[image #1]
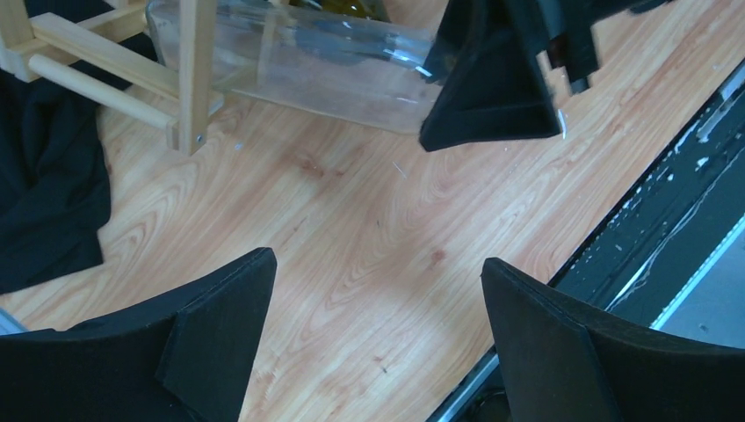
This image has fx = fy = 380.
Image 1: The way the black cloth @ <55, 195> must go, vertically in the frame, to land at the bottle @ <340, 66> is up.
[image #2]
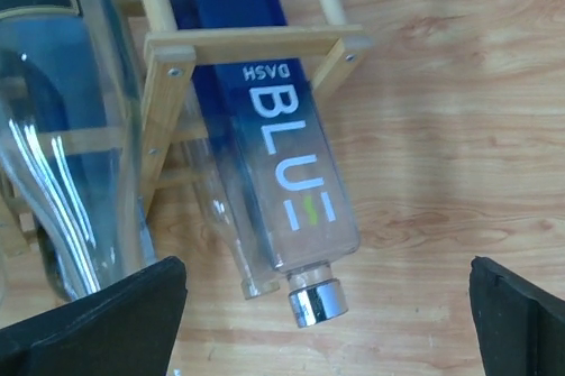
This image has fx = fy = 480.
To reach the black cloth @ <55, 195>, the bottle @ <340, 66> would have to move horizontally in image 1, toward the left.
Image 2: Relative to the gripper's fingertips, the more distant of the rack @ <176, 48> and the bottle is the bottle.
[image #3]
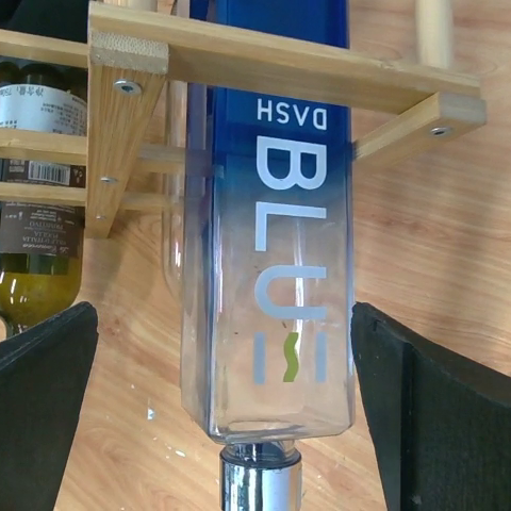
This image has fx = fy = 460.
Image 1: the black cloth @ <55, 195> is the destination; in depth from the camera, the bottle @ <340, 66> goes farther
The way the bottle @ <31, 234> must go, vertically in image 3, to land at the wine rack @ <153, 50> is up.
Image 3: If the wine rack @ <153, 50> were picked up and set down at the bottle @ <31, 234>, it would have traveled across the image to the left.
